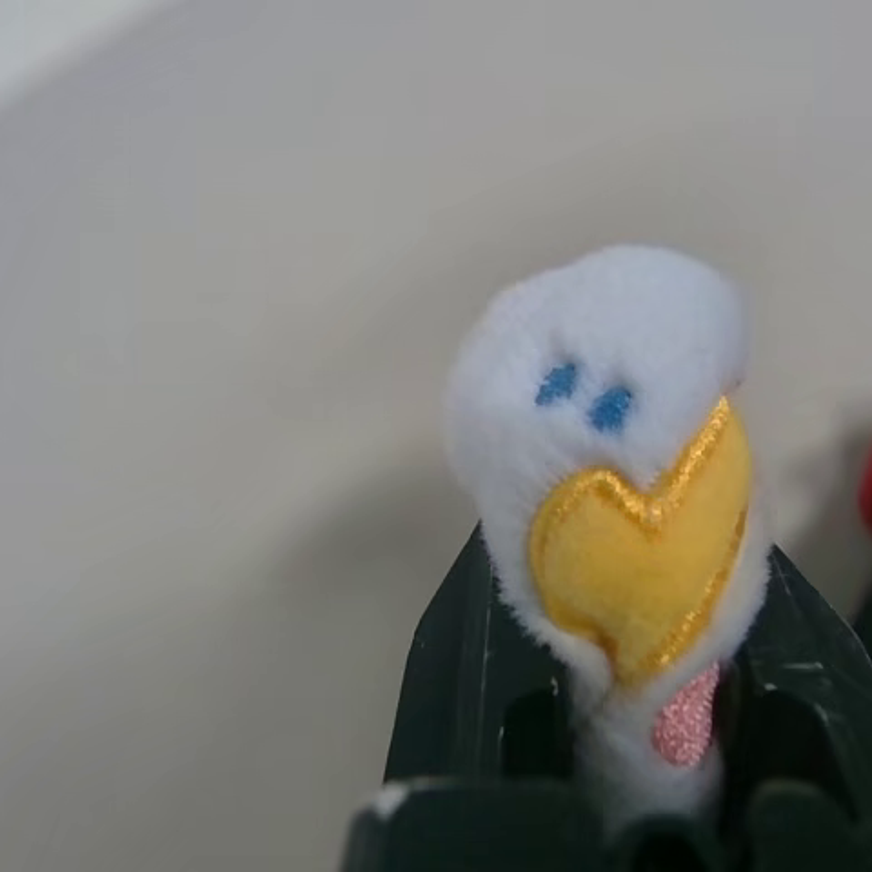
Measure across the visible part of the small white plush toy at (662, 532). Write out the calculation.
Actual span ≈ 2.7 cm
Opposite edges: (488, 552), (763, 522)
Span in pixels = √((763 - 488)² + (552 - 522)²) = 277 px
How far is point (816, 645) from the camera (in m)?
0.07
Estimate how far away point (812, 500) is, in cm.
13.7
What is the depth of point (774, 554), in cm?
8.2
